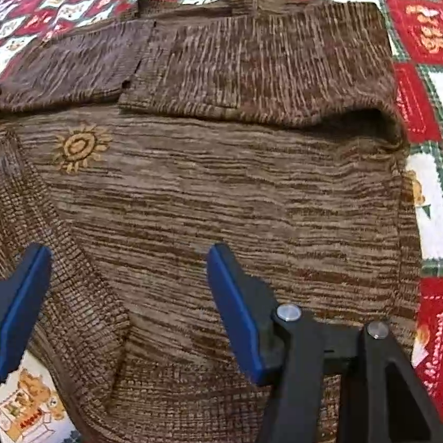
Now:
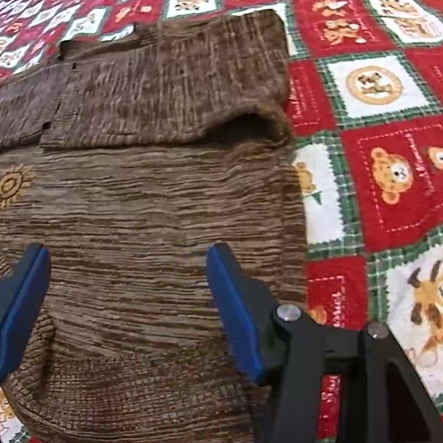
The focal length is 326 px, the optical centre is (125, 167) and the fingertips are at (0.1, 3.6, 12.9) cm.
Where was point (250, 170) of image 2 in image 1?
[367, 170]
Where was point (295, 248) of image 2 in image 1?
[413, 263]
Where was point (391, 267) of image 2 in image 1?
out of view
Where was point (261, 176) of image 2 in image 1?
[379, 178]
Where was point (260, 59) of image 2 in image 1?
[367, 52]
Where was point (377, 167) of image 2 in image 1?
out of view
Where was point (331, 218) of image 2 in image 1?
[439, 235]
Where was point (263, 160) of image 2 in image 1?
[379, 161]
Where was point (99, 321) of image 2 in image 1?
[190, 322]
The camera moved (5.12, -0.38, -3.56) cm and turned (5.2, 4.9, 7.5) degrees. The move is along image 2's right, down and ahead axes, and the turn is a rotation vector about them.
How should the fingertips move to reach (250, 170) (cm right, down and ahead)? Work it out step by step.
Same point in image 1: (367, 170)
Lens distortion: too large to triangulate
Depth by eye ≈ 20.7 cm
Right of the camera ≈ 8.4 cm
Down from the camera ≈ 0.2 cm
Offset = (right, down, depth) - fingertips = (8.4, 0.2, 20.7) - (0.1, 3.6, 12.9) = (8.3, -3.4, 7.8) cm
Between the fingers? no
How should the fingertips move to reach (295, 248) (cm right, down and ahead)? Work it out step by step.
Same point in image 1: (413, 263)
Lens distortion: too large to triangulate
Depth by eye ≈ 16.0 cm
Right of the camera ≈ 9.5 cm
Down from the camera ≈ 4.5 cm
Offset = (right, down, depth) - fingertips = (9.5, 4.5, 16.0) - (0.1, 3.6, 12.9) = (9.4, 0.9, 3.1) cm
Between the fingers? no
